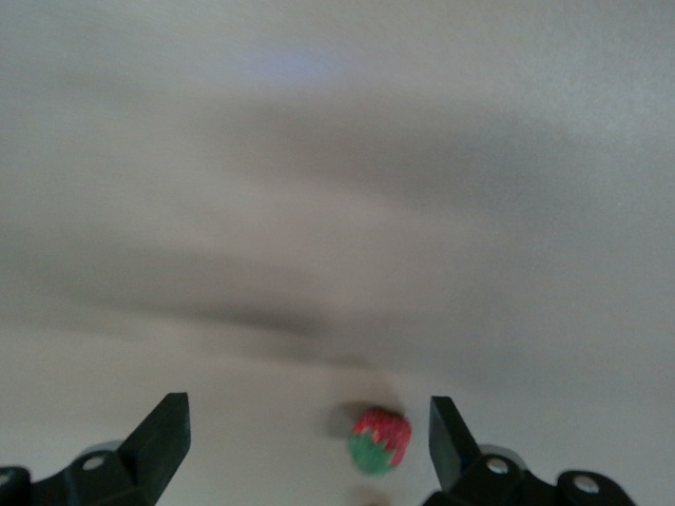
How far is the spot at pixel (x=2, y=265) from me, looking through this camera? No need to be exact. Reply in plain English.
181mm from the camera.
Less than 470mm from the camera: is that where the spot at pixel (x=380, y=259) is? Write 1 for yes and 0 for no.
1
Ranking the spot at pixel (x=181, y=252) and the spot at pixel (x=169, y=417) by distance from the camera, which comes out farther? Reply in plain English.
That would be the spot at pixel (x=181, y=252).
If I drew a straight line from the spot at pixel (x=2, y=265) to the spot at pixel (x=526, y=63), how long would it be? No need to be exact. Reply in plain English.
Estimated: 239mm.
